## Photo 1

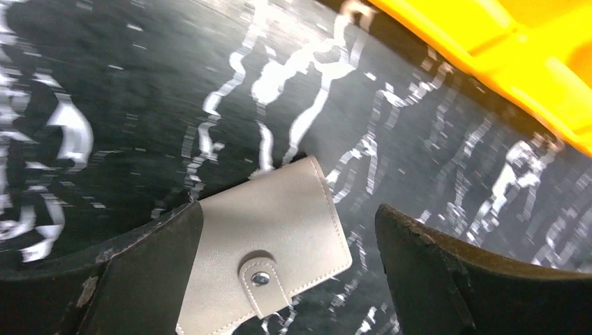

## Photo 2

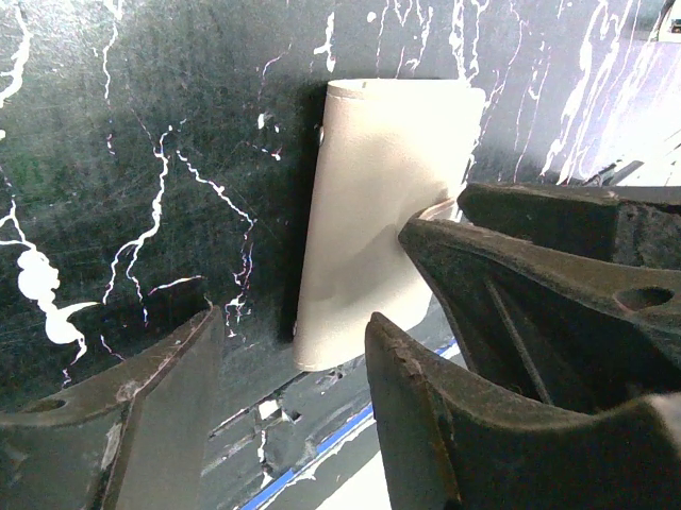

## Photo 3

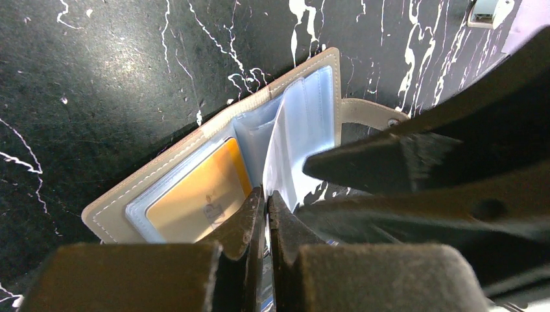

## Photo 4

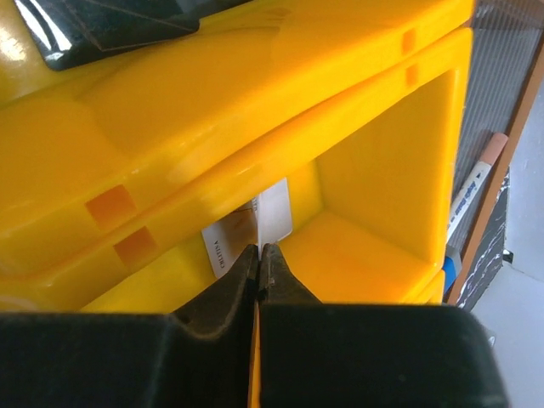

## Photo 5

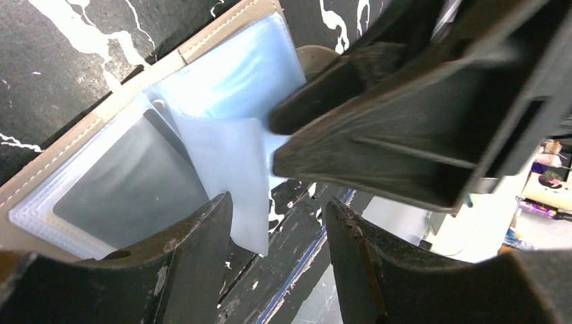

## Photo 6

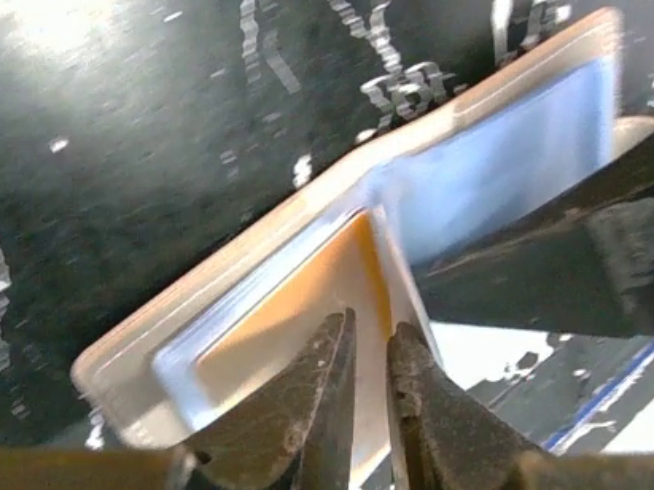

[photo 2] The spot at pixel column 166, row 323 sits 134 mm from the camera.
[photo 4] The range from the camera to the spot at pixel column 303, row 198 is 213 mm.
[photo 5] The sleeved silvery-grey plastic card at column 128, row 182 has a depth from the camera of 136 mm.
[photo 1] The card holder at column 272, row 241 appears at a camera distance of 162 mm.
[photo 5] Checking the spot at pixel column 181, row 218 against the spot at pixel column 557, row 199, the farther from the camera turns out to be the spot at pixel column 557, row 199.
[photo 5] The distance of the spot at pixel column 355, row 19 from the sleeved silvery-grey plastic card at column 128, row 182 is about 206 mm.
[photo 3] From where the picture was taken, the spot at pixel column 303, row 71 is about 162 mm away.
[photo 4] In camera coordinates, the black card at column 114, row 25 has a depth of 117 mm.
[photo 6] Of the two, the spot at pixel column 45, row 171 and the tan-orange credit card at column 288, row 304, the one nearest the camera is the spot at pixel column 45, row 171.
